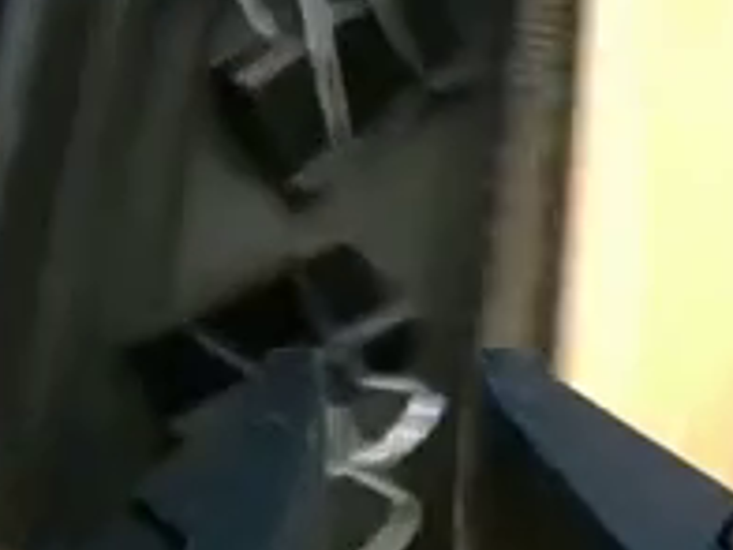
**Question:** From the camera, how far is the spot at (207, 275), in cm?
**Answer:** 15.9

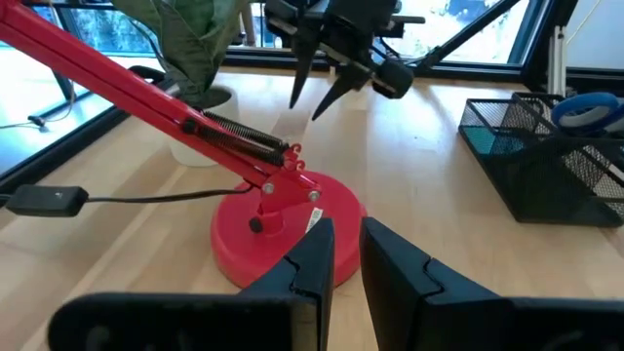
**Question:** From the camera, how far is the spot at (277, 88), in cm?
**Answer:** 61.9

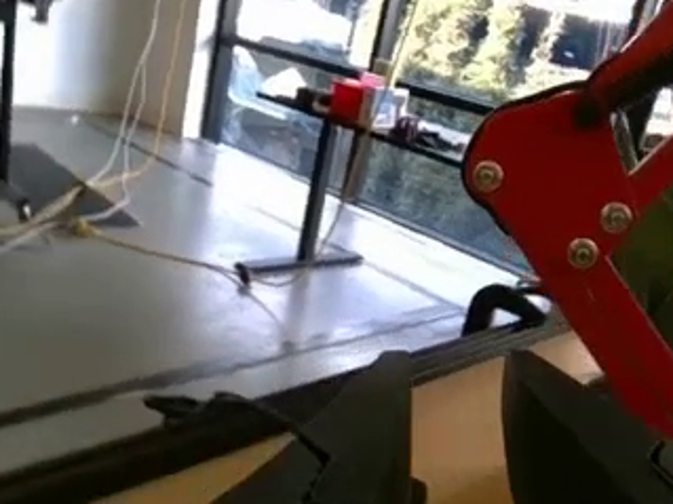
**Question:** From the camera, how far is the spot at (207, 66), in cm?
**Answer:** 484.3

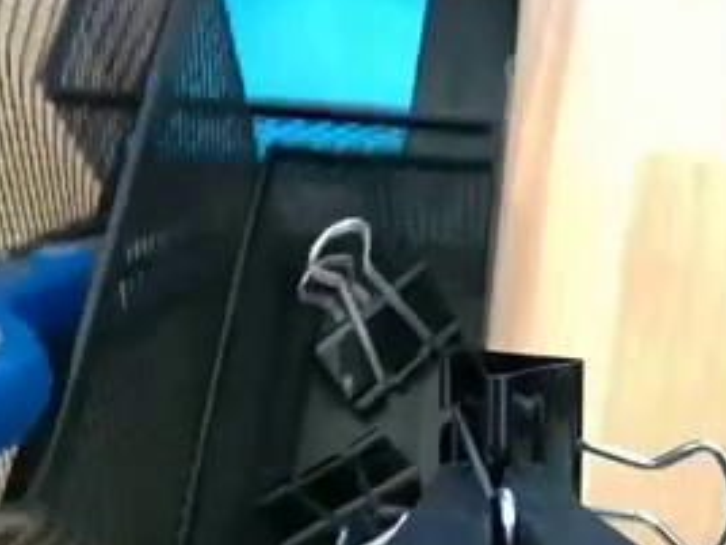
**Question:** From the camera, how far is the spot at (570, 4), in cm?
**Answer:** 28.0

